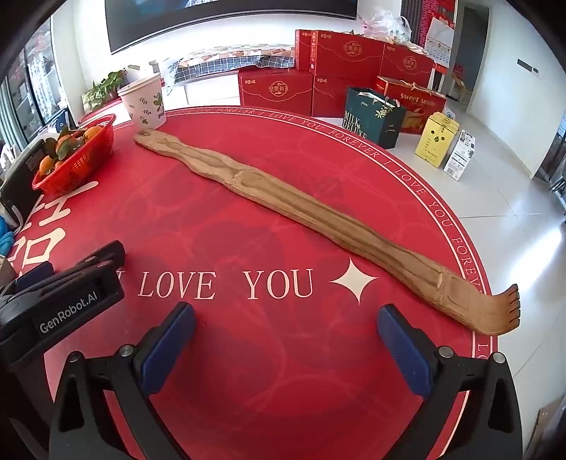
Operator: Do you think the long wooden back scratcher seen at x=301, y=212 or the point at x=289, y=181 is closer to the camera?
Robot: long wooden back scratcher seen at x=301, y=212
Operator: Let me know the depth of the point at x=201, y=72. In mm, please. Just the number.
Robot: 970
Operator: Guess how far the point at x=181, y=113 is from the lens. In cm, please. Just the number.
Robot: 28.1
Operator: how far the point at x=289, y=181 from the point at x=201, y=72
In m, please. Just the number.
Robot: 1.374
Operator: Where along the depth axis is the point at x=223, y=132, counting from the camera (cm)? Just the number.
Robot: 22.7
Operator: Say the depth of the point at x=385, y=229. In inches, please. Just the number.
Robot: 5.7
